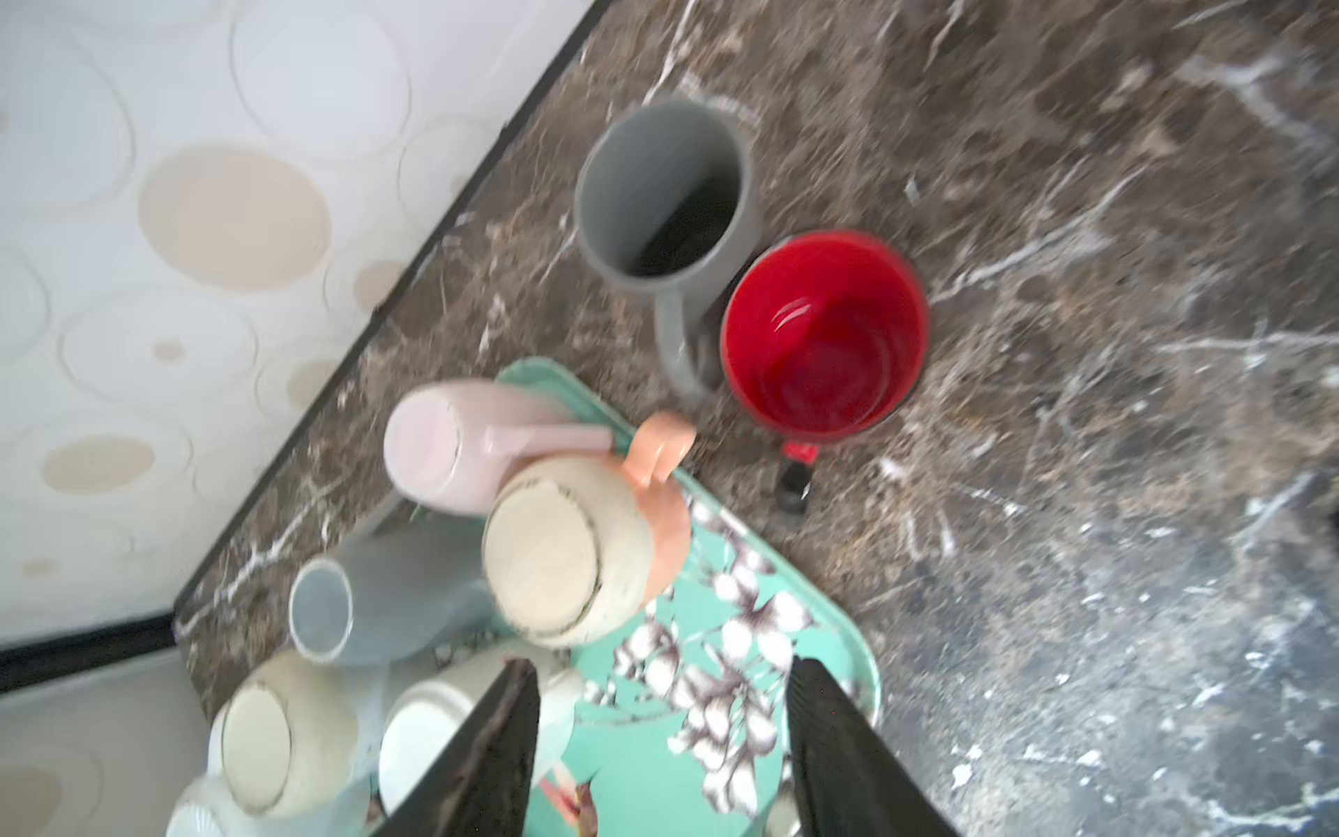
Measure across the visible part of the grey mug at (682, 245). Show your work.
True size ≈ 6.8 cm
Edge pixels: (616, 290), (757, 195)
Size in pixels = √((757 - 616)² + (290 - 195)²) = 170 px
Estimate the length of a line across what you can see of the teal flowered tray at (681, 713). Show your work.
True size ≈ 19.5 cm
Edge pixels: (593, 802), (798, 571)
Size in pixels = √((798 - 593)² + (802 - 571)²) = 309 px
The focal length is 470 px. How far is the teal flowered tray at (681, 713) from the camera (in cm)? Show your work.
Depth = focal length × true size / size in pixels = 470 × 19.5 / 309 = 29.7 cm
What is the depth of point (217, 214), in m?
0.32
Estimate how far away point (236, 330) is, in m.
0.37
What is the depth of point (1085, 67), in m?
0.25
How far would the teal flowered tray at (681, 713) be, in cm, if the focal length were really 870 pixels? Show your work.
Depth = focal length × true size / size in pixels = 870 × 19.5 / 309 = 54.9 cm
